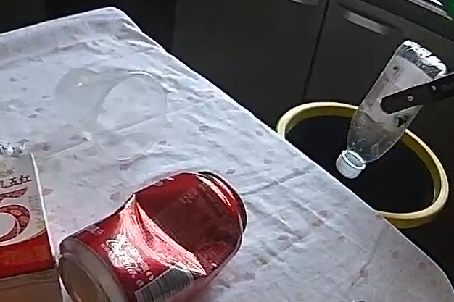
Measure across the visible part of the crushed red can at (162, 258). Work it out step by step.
Real size ≈ 6.8 cm
Edge pixels: (125, 201), (190, 300)
Apparent size = √((190 − 125)² + (300 − 201)²) = 118 px
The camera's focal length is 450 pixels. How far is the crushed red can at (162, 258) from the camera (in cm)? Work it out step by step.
Distance from the camera = focal length × real size ÷ apparent size = 450 × 6.8 ÷ 118 = 25.9 cm
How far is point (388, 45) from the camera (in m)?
0.76
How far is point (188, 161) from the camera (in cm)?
39.2
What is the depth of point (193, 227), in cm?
26.6
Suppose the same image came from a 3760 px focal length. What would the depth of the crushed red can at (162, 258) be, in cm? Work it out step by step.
Distance from the camera = focal length × real size ÷ apparent size = 3760 × 6.8 ÷ 118 = 216.7 cm
